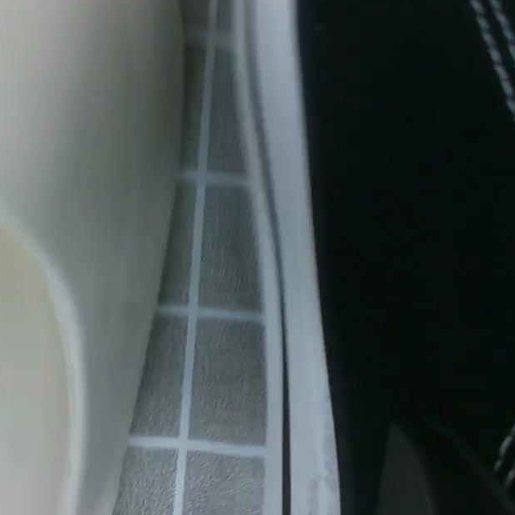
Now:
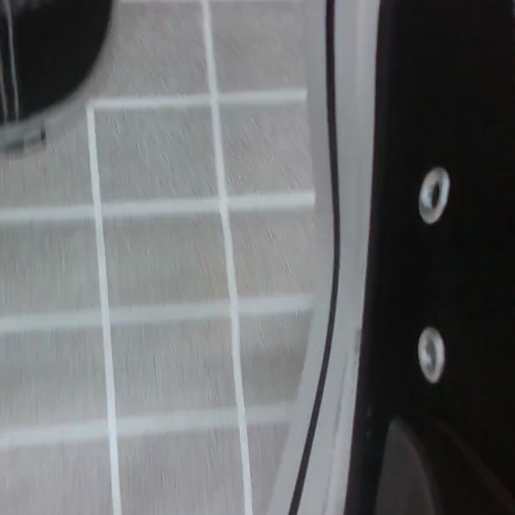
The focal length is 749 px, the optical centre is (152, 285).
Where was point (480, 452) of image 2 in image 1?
on the gripper
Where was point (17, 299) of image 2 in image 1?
out of view
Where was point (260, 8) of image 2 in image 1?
out of view
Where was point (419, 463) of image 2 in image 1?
on the gripper
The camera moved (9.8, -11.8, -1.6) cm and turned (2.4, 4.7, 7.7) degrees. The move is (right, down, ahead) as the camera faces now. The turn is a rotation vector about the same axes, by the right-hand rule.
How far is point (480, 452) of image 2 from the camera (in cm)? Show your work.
In image 1: it moves with the camera, so can't triangulate
Depth ≈ 10.1 cm
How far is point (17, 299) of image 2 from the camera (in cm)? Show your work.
In image 1: out of view, so can't triangulate
Depth ≈ 26.6 cm
